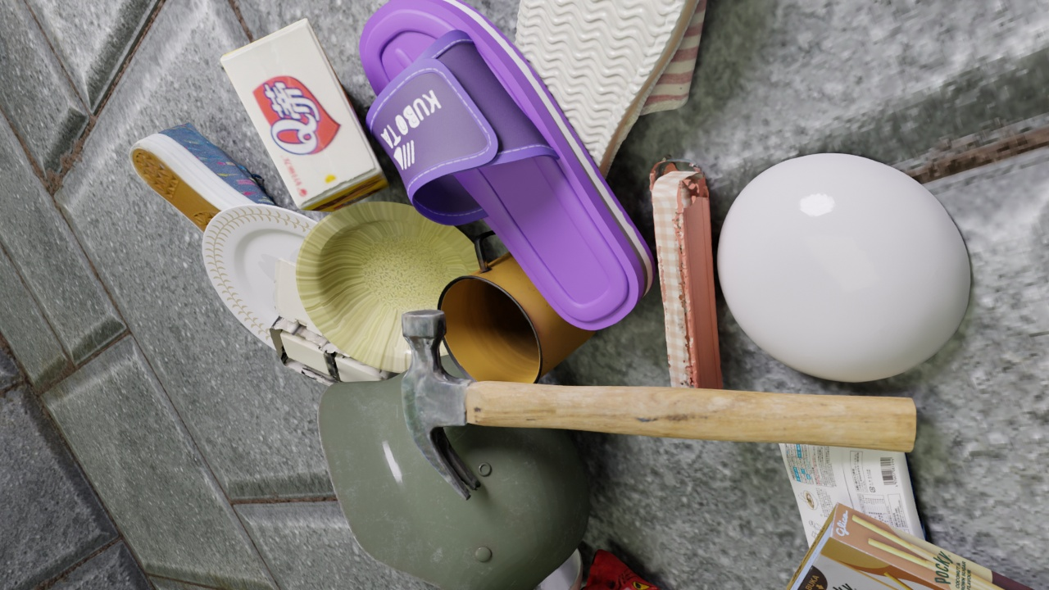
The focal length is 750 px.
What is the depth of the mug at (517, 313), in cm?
58.9
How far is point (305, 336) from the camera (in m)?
0.760
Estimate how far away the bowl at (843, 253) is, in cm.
45.1
